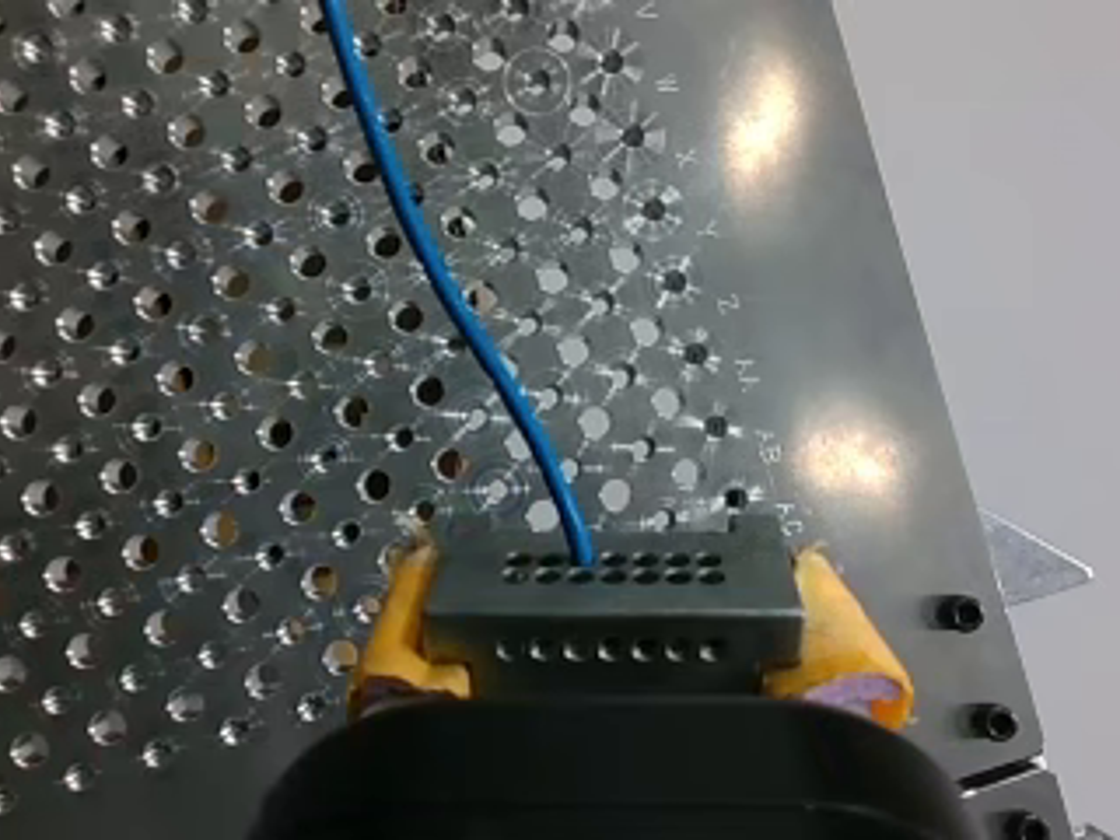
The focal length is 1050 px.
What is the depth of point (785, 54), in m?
0.282
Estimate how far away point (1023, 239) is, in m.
0.299
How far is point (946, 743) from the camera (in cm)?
28.1
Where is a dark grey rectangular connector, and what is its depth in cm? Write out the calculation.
Pixel: (677, 621)
Edge pixels: (428, 608), (799, 603)
Size in the image = √((799 − 428)² + (608 − 603)²) = 371 px
True size ≈ 4.0 cm
Distance = focal length × true size ÷ size in the image = 1050 × 4.0 ÷ 371 = 11.3 cm
